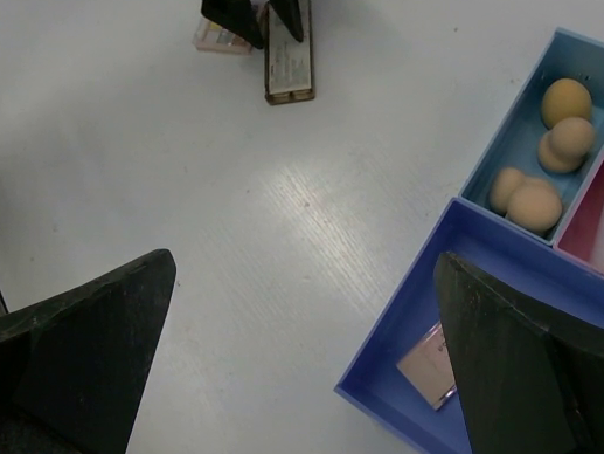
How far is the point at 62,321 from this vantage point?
0.091m

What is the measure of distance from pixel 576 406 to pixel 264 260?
381mm

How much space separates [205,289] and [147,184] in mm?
136

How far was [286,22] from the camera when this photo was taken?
447 mm

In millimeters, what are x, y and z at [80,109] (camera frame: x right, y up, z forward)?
(-264, 140, 546)

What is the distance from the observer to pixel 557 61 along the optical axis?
1.233ft

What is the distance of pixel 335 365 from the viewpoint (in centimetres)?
40.1

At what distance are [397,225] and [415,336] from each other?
0.099 metres

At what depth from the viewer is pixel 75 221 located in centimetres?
50.5

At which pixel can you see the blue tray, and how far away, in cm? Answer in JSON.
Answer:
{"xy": [403, 330], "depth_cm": 39.1}

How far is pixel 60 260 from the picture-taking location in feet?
1.630

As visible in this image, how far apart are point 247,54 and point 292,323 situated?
0.980ft

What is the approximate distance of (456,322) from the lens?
12.7 centimetres

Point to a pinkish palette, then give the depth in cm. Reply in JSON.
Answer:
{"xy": [427, 369], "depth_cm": 36.7}

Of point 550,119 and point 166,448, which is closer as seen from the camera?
point 550,119

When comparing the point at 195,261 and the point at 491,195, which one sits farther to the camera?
the point at 195,261

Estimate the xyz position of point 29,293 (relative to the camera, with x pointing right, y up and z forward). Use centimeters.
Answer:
(-28.8, -6.9, 49.6)

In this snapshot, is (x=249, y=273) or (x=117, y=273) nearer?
(x=117, y=273)

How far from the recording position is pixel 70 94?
0.556 meters
